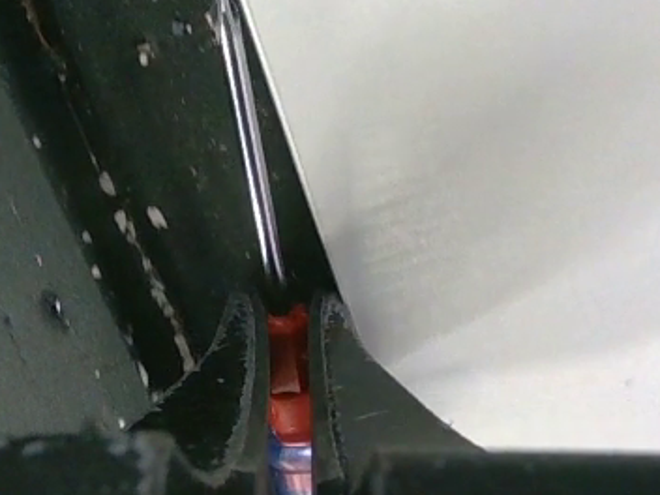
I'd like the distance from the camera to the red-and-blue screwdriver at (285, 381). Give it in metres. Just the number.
0.098
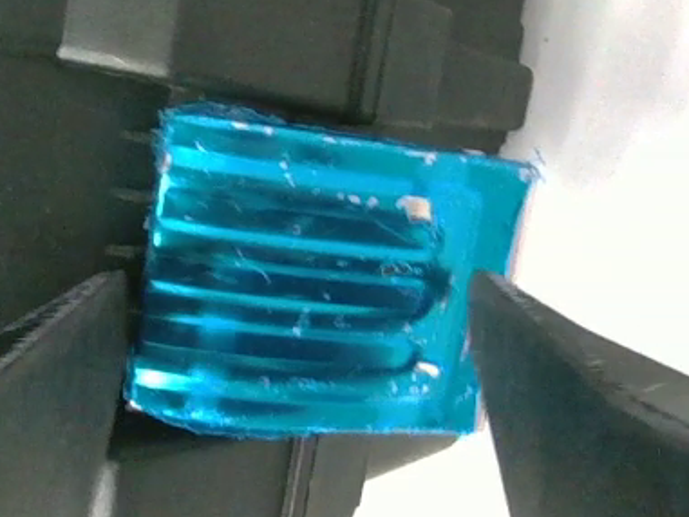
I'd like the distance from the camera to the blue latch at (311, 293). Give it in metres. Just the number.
0.149
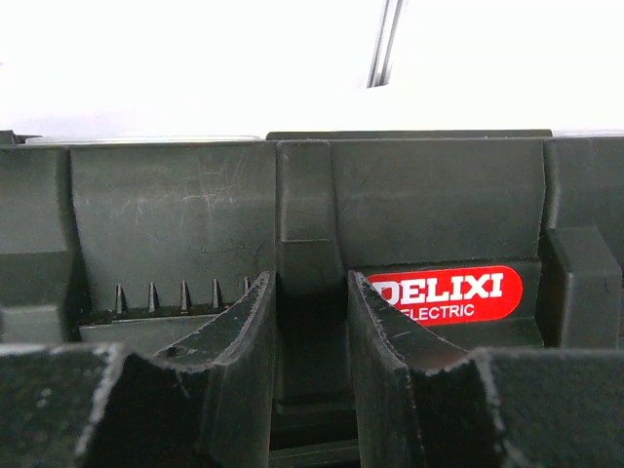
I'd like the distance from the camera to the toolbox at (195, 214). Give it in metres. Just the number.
0.163
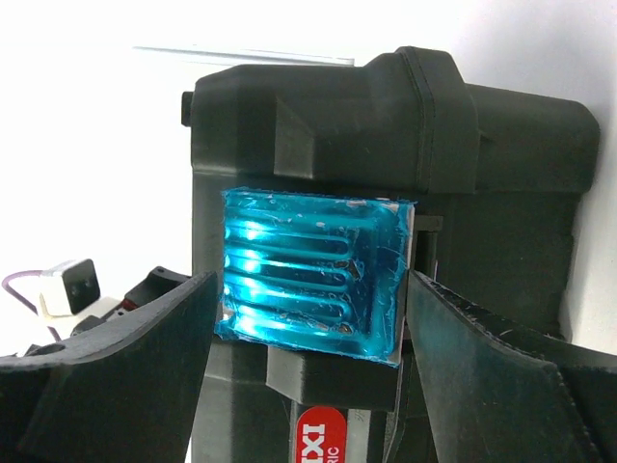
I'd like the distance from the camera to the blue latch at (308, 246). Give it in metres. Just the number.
0.145
